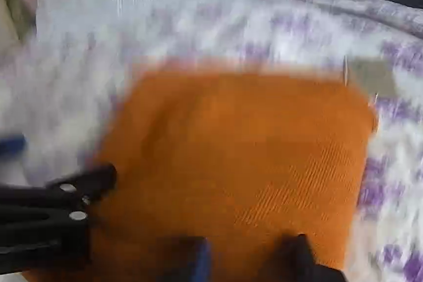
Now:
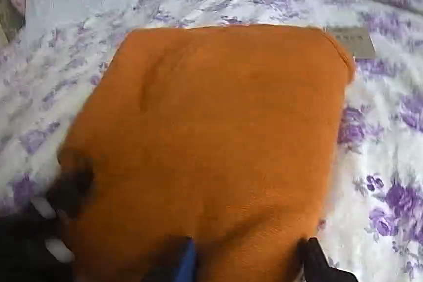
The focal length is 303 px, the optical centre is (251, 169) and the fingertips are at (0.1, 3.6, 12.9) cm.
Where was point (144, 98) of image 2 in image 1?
[154, 149]
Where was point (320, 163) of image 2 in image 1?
[338, 228]
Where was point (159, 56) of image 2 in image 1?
[169, 101]
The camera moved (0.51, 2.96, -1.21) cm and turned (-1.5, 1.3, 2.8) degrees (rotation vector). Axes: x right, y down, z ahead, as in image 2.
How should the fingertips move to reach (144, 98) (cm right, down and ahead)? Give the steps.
Match in image 1: (154, 149)
Lens distortion: too large to triangulate
Depth ~ 17.6 cm
Right of the camera ~ -6.6 cm
Down from the camera ~ -4.4 cm
Offset = (right, down, depth) - fingertips = (-6.6, -4.4, 17.6) - (0.1, 3.6, 12.9) = (-6.7, -8.0, 4.7) cm
Is that point where the fingertips would close? no
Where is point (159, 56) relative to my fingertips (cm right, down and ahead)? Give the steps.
Match in image 1: (169, 101)
Lens distortion: too large to triangulate
Depth ~ 19.9 cm
Right of the camera ~ -6.6 cm
Down from the camera ~ -8.1 cm
Offset = (right, down, depth) - fingertips = (-6.6, -8.1, 19.9) - (0.1, 3.6, 12.9) = (-6.7, -11.7, 7.0) cm
Is that point where the fingertips would close? no
